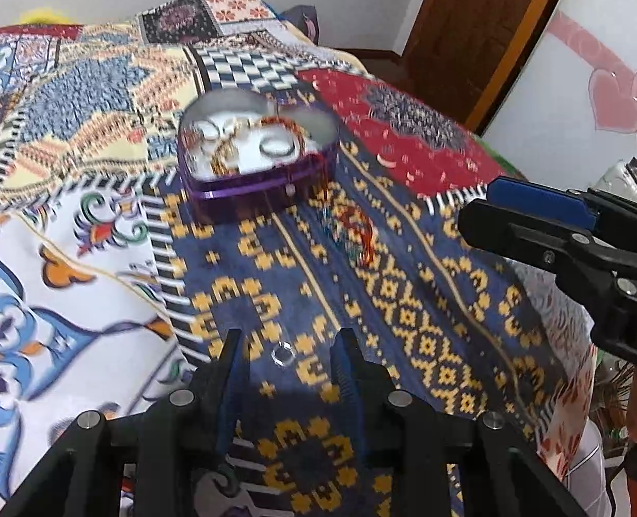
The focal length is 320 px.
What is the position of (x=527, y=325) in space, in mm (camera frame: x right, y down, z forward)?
(129, 40, 161)

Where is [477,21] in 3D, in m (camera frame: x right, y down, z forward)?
(0.911, -1.289, 1.218)

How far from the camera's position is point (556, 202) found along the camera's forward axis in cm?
11.6

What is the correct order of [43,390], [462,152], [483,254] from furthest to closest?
[462,152] → [483,254] → [43,390]

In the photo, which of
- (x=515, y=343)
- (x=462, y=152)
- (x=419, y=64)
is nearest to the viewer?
(x=515, y=343)

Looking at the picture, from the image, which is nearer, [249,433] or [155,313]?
[249,433]

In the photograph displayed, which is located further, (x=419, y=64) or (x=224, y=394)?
(x=419, y=64)

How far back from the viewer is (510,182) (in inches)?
5.20

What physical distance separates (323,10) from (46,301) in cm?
180.0

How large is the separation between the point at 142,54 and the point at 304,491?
0.36m

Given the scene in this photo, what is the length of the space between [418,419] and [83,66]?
1.186 ft

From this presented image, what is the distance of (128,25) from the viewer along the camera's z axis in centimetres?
44.8

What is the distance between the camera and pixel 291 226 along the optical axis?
0.17m

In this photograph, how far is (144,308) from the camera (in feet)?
0.40

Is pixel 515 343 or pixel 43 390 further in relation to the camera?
pixel 515 343

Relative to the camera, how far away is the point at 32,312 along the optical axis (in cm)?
9.3

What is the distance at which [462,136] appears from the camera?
27.8 cm

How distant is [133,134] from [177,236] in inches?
3.87

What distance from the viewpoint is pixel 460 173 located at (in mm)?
227

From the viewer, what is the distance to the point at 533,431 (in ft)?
0.40

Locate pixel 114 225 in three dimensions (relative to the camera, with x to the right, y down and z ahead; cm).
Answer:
(-11.1, -1.8, 14.8)

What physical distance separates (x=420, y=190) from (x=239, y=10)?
0.59 metres

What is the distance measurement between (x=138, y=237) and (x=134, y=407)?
3.82 inches
